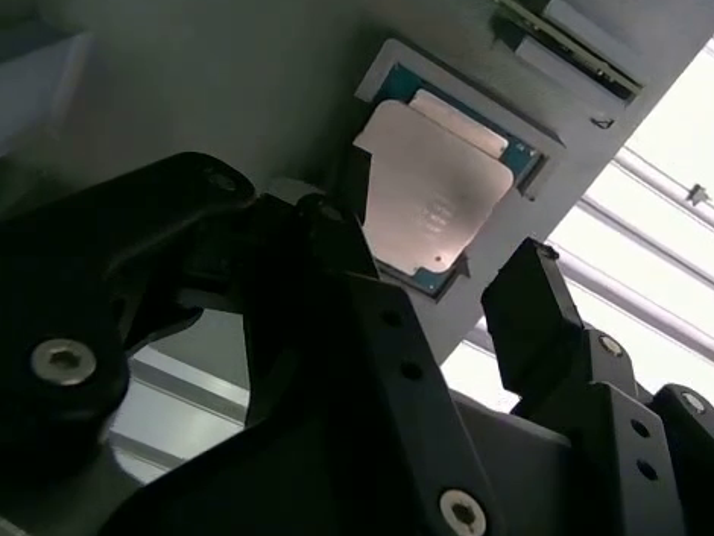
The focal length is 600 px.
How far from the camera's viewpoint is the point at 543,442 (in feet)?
0.287

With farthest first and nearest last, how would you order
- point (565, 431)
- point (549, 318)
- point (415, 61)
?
point (415, 61), point (549, 318), point (565, 431)

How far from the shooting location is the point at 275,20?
0.157 meters

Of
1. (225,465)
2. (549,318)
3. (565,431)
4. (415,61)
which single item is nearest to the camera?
(225,465)

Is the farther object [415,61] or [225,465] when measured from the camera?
[415,61]

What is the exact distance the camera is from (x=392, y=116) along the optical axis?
0.154 meters

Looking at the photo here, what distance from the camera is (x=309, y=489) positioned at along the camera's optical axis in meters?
0.068

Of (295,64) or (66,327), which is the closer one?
(66,327)

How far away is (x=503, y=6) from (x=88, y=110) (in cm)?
11.7

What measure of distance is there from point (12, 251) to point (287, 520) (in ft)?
0.151

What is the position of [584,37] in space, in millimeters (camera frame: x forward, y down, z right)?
(132, -53, 52)

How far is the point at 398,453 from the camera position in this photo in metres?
0.065

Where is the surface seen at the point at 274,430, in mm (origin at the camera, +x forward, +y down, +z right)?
(74, 20, -10)

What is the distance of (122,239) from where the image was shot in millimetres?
85

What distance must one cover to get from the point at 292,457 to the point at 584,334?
2.87 inches

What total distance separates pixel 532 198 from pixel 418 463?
0.116 metres

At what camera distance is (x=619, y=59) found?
0.134 m

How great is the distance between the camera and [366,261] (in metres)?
0.103

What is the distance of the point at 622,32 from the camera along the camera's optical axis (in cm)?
15.2

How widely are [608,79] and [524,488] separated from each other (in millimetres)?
103

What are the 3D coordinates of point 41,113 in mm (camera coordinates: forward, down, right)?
(164, -41, -84)

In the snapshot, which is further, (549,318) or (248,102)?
(248,102)
